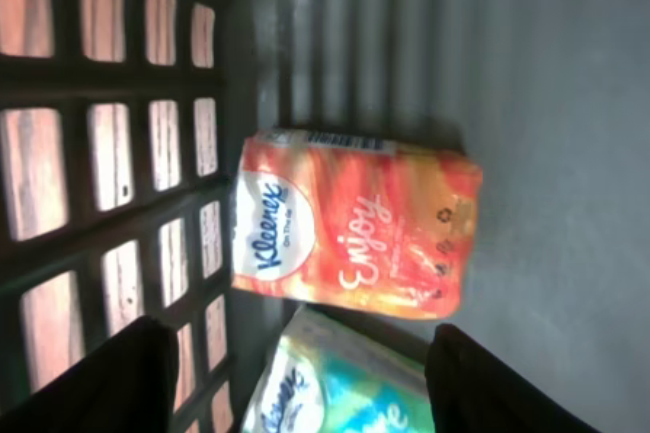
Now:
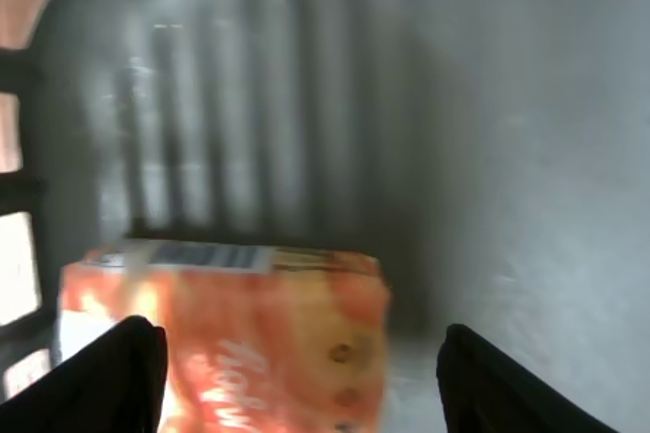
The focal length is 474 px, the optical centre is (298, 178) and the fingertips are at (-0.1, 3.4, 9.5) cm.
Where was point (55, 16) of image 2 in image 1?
out of view
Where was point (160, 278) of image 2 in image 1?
[316, 152]
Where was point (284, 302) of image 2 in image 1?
[406, 175]
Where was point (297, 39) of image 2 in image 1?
out of view
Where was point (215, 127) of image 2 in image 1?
[355, 48]
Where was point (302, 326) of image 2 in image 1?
[418, 193]
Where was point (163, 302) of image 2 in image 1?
[317, 169]
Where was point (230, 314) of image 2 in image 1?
[365, 181]
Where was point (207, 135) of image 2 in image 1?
[347, 55]
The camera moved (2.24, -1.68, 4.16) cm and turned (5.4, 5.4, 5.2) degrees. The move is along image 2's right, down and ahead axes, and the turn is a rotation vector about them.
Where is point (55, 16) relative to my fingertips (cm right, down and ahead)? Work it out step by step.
Match in image 1: out of view, so can't triangulate
Estimated depth ≈ 11.6 cm
Right of the camera = (x - centre x) * depth / focal length = (55 - 298) * 11.6 / 474 = -5.9 cm
Down from the camera = (y - centre y) * depth / focal length = (16 - 178) * 11.6 / 474 = -4.0 cm
From the fingertips = (right, down, depth) - fingertips = (-5.9, -4.0, 11.6) - (-0.1, 3.4, 9.5) = (-5.8, -7.4, 2.1) cm
Between the fingers? no
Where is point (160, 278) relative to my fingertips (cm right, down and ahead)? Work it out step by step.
Match in image 1: (316, 152)
Lens distortion: small
With the camera's turn undone = (316, 152) rotated by (-5.4, -5.4, -5.2) degrees = (271, 197)
Disparity in x = 271 - 160 = 111 px
Pixels from centre = 271 - 298 = -27 px
Depth = (focal length * move right - pixels from centre * move ahead) / disparity = (474 * 2.24 - (-27) * 4.16) / 111 = (1061.76 - (-112.32)) / 111 = 1174.08 / 111 = 10.6 cm
Right of the camera = (x - centre x) * depth / focal length = (160 - 298) * 10.6 / 474 = -3.1 cm
Down from the camera = (y - centre y) * depth / focal length = (278 - 178) * 10.6 / 474 = 2.2 cm
From the fingertips = (right, down, depth) - fingertips = (-3.1, 2.2, 10.6) - (-0.1, 3.4, 9.5) = (-3.0, -1.2, 1.1) cm
Between the fingers? maybe
